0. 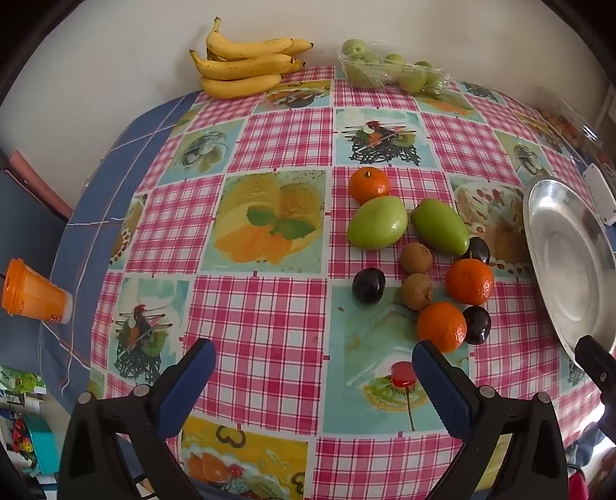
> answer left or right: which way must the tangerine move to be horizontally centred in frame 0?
Left
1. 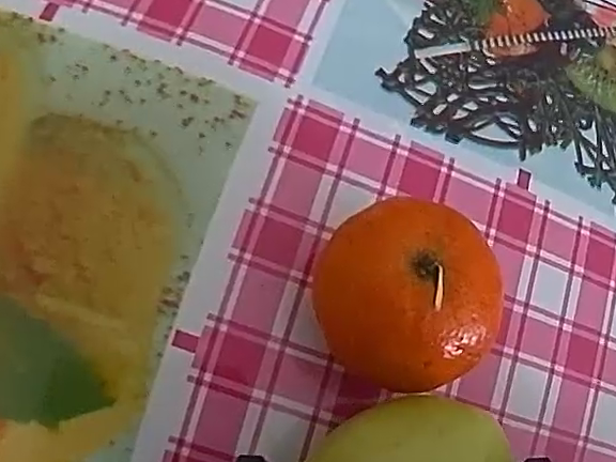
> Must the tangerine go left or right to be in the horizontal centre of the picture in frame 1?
Left
